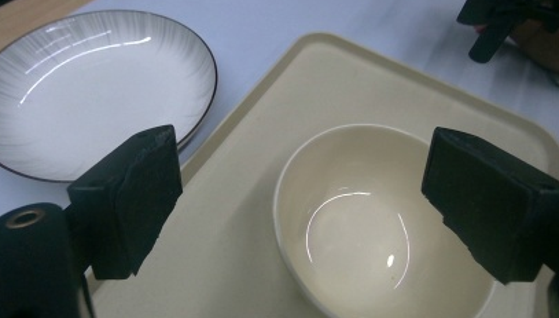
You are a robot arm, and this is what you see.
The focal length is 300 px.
**From where the camera sits, does the spot at (92, 32) lie nearer than the spot at (265, 259)?**
No

**how far between the spot at (92, 32) and the spot at (235, 178)
In centimeters, please.**
I'd say 20.0 centimetres.

**Please estimate how far the spot at (359, 83) lies from the spot at (265, 259). In centimeters, please.**
About 19.5 centimetres, straight-line.

**farther from camera: the spot at (29, 28) or the spot at (206, 271)?**
The spot at (29, 28) is deeper.

**Let me know the depth of the spot at (359, 83). In centimeters, please.**
About 29.9 centimetres.

